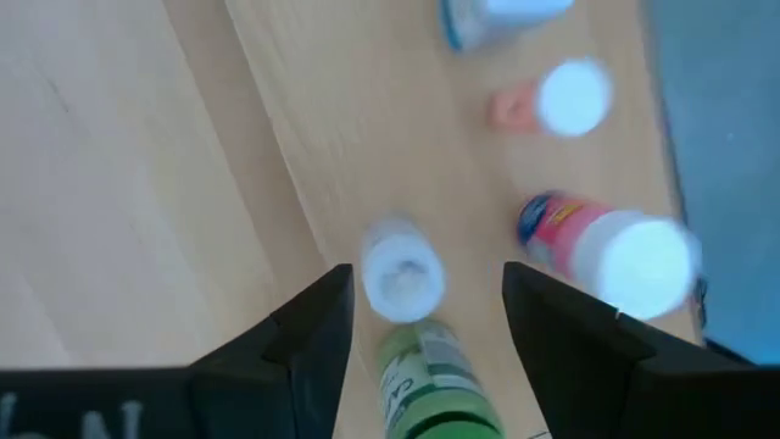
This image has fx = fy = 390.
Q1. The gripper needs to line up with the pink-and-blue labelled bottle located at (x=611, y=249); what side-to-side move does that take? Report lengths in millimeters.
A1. 70 right

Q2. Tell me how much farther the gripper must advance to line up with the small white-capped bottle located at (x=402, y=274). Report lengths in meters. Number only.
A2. 0.04

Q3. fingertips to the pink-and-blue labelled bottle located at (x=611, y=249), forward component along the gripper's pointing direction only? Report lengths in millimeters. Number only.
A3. 31

